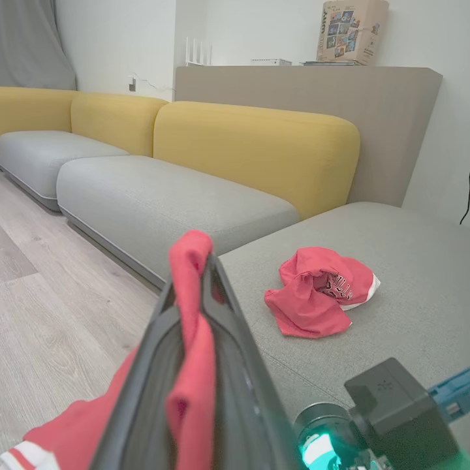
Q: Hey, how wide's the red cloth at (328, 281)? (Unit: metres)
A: To fit around the red cloth at (328, 281), the fingers should spread 0.142 metres.
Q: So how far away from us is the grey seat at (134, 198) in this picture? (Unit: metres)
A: The range from the camera to the grey seat at (134, 198) is 1.206 metres.
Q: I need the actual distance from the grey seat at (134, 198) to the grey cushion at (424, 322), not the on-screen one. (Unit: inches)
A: Taking depth into account, the grey seat at (134, 198) and the grey cushion at (424, 322) are 38.0 inches apart.
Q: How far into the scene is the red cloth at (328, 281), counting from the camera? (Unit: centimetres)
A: Looking through the camera, the red cloth at (328, 281) is about 52.9 centimetres away.
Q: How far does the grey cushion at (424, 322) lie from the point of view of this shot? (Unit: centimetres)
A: The grey cushion at (424, 322) is at a depth of 56.4 centimetres.
